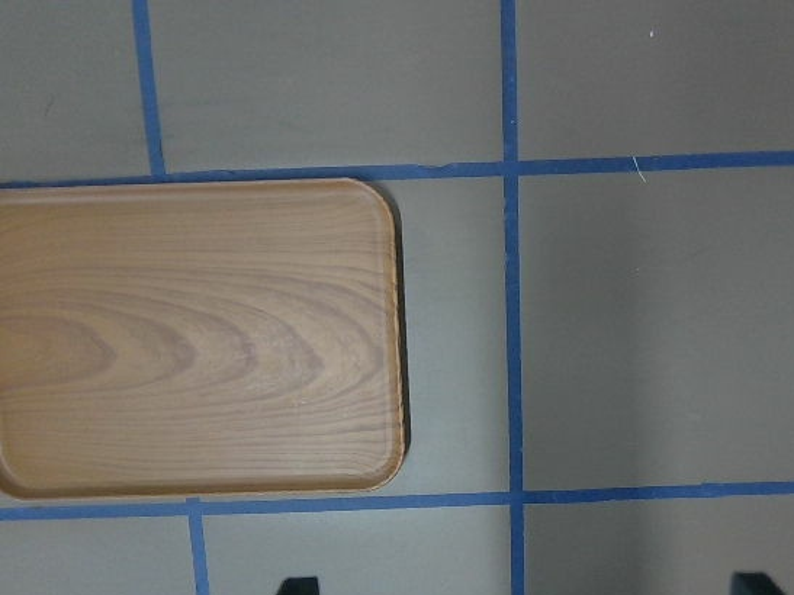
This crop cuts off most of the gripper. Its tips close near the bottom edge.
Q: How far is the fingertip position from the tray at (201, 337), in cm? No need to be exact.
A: 38
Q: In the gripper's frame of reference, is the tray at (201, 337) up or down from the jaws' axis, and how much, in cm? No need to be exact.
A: up: 3
